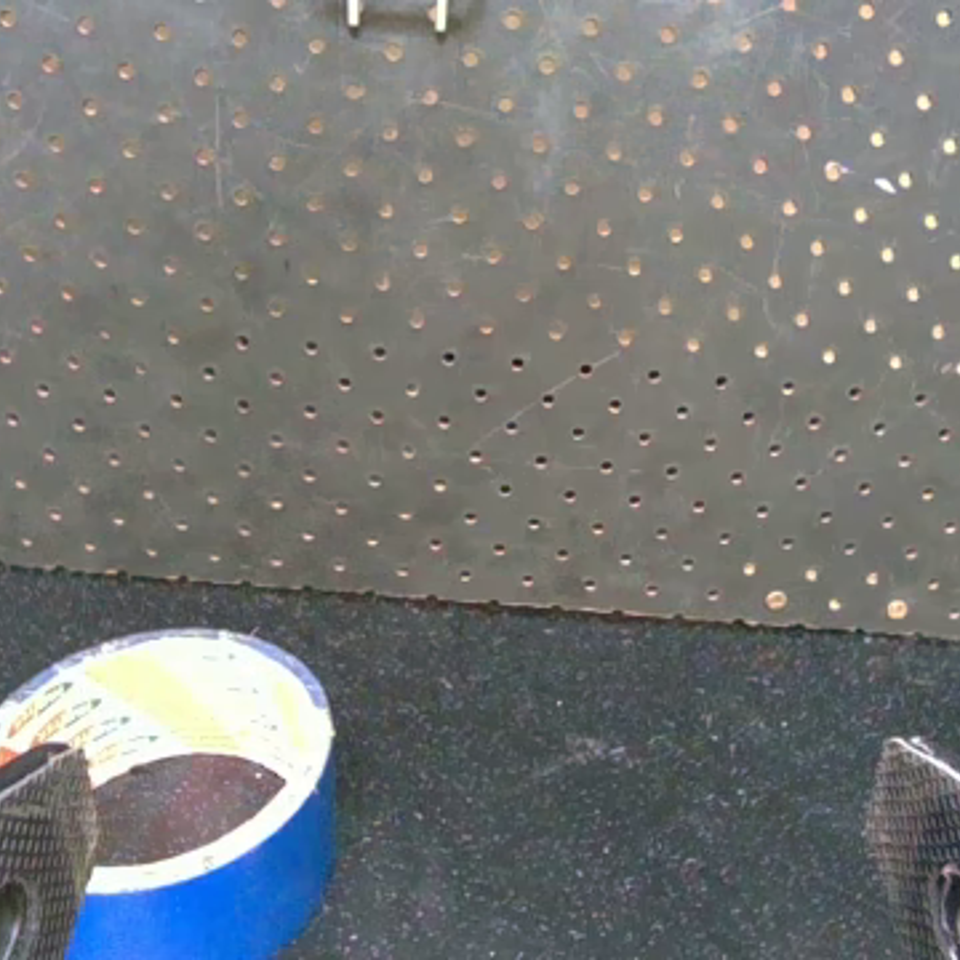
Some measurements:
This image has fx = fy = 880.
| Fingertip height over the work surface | 154mm |
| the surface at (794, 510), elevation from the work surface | 55mm |
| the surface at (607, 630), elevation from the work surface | 0mm |
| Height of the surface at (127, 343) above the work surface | 98mm |
